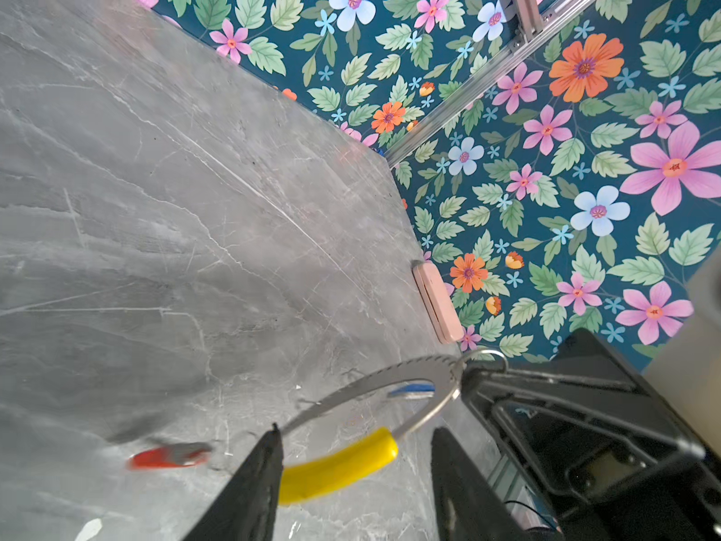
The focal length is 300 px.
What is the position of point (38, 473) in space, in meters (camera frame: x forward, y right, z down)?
(0.172, -0.186, 0.110)

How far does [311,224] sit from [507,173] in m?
0.489

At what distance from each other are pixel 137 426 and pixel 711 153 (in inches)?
32.53

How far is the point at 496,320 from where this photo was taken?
27.07 inches

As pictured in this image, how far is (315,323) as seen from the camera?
1.245 ft

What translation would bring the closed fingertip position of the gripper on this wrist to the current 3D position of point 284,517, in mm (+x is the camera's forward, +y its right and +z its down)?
(-28, -15, -2)

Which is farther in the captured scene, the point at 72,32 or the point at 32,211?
the point at 72,32

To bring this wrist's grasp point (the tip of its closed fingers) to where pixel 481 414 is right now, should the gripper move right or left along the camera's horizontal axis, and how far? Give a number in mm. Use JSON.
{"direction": "right", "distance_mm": 53}

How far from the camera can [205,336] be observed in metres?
0.274

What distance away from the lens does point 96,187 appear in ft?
0.848

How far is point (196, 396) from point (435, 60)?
72.0 centimetres

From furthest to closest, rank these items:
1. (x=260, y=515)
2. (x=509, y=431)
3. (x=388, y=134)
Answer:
1. (x=388, y=134)
2. (x=509, y=431)
3. (x=260, y=515)

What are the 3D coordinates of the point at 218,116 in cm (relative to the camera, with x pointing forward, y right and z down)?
(40.7, -19.0, -19.3)

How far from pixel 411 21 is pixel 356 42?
0.355ft

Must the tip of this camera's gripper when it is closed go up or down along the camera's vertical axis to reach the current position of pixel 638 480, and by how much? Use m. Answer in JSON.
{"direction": "down", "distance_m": 0.028}

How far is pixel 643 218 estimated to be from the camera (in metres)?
0.539

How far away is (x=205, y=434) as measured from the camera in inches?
9.54

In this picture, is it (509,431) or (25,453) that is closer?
(509,431)

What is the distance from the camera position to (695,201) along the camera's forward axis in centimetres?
49.9

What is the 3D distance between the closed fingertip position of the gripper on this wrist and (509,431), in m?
0.079

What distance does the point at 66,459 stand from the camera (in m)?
0.182

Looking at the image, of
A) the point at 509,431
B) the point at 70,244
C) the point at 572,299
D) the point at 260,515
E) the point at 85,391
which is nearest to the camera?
the point at 260,515

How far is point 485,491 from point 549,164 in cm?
72.3

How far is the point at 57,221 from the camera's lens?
0.228 meters

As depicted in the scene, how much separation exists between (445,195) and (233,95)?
52.6 cm

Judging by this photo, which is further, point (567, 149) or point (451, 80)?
point (451, 80)

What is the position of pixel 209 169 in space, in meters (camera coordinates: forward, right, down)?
(0.357, -0.178, -0.111)
